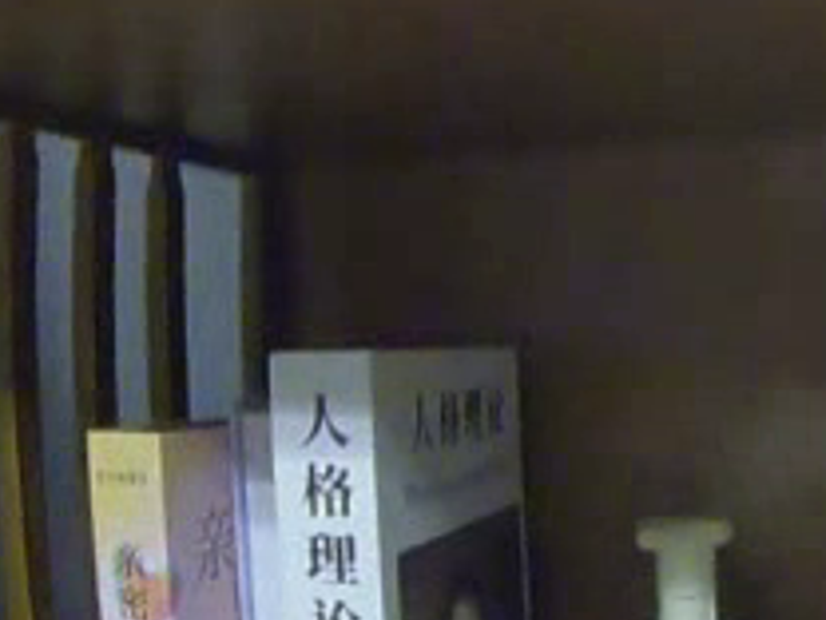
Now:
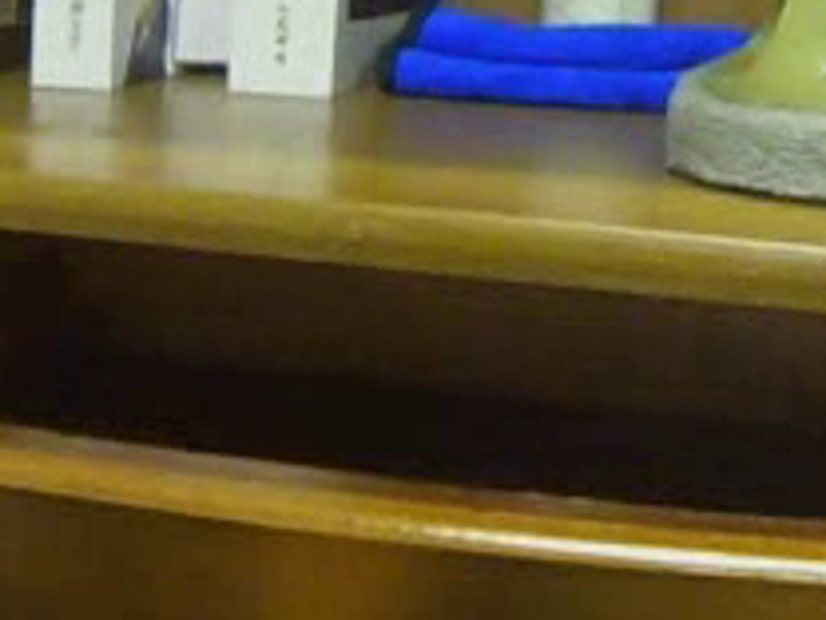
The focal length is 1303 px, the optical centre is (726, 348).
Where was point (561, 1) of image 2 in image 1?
out of view
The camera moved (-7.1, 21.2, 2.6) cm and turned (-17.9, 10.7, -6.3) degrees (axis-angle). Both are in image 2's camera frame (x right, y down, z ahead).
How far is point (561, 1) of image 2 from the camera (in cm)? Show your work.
In image 1: out of view, so can't triangulate
Depth by eye ≈ 45.8 cm
